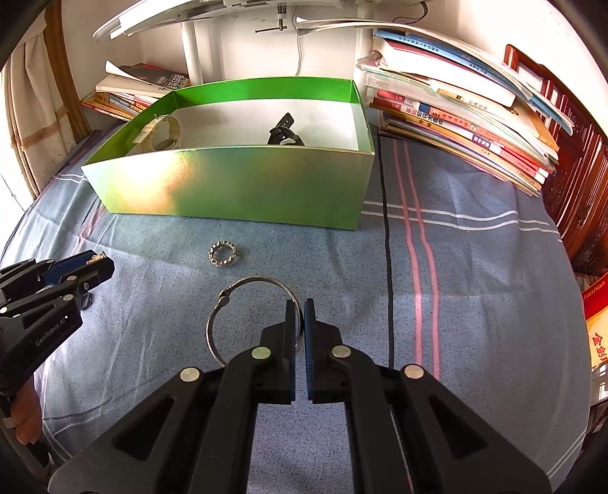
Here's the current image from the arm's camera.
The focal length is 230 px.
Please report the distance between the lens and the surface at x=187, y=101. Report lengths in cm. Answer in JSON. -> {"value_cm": 28.1}
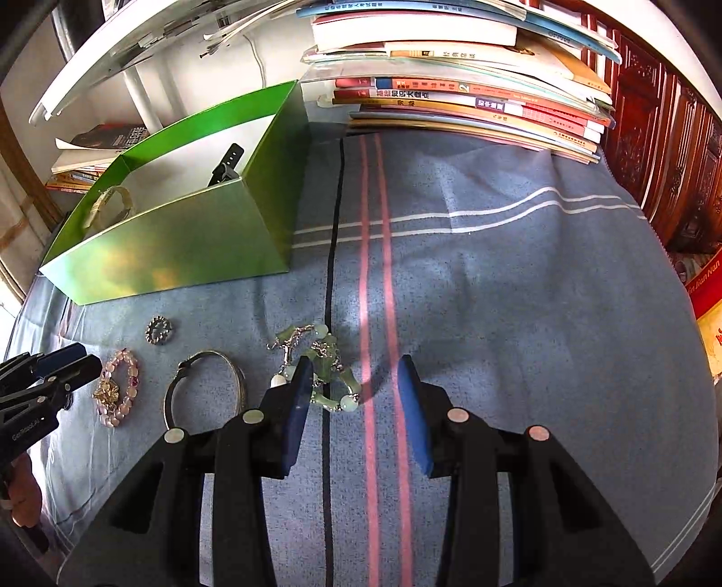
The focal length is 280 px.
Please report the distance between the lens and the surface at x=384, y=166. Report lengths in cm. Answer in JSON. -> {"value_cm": 21.8}
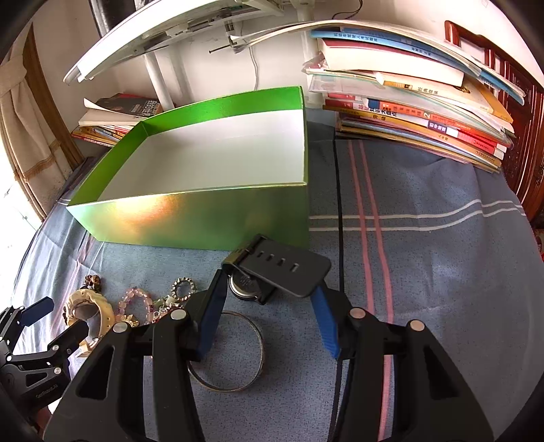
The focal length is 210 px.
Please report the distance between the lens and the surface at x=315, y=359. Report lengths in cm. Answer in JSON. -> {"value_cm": 11.4}
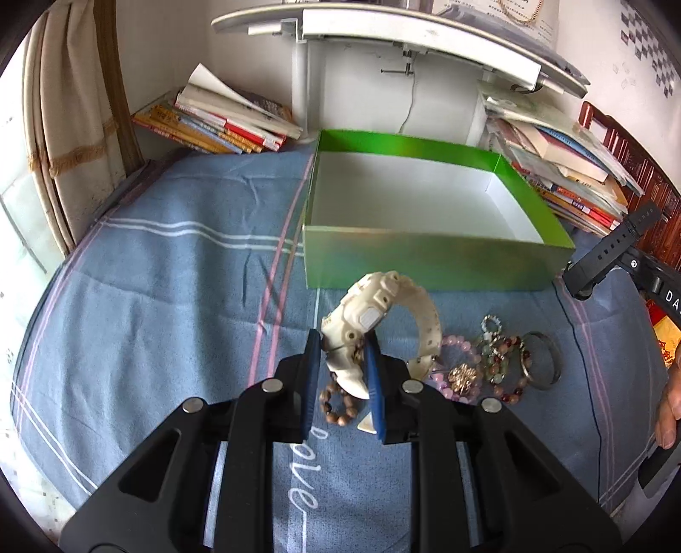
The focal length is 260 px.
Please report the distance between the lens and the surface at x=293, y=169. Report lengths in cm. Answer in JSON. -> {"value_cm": 36.5}
